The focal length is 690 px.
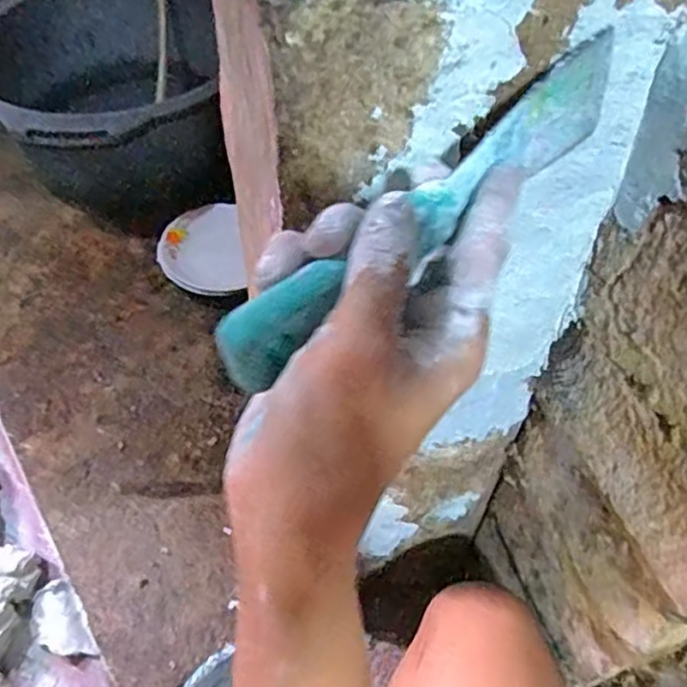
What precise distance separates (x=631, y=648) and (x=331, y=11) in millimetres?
445

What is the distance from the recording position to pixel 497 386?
1.578 ft

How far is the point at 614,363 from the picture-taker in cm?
39.2

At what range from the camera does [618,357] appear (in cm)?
38.7

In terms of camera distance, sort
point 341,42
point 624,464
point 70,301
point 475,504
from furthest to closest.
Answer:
point 70,301, point 475,504, point 624,464, point 341,42

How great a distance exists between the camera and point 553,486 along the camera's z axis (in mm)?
519

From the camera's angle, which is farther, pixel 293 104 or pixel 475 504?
pixel 475 504

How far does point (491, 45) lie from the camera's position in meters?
0.260

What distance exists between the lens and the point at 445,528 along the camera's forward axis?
0.686 meters

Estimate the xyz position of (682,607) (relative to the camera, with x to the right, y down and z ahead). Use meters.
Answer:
(0.192, 0.149, 0.388)

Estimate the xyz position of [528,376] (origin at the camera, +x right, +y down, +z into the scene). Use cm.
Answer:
(13.0, 2.3, 48.0)

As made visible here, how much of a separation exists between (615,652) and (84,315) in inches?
36.59

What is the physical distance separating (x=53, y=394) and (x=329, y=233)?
0.909 m

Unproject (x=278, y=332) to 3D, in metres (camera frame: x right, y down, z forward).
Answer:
(-0.019, -0.003, 0.206)

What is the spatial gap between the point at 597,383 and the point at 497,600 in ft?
0.777

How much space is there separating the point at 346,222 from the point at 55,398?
0.903 metres

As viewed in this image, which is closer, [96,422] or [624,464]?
[624,464]

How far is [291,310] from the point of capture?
20.7 cm

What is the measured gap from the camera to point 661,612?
41.0cm

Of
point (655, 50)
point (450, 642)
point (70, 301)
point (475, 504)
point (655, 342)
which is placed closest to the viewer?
point (655, 50)

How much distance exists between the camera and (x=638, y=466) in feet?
1.303

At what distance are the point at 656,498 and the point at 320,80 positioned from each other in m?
0.295
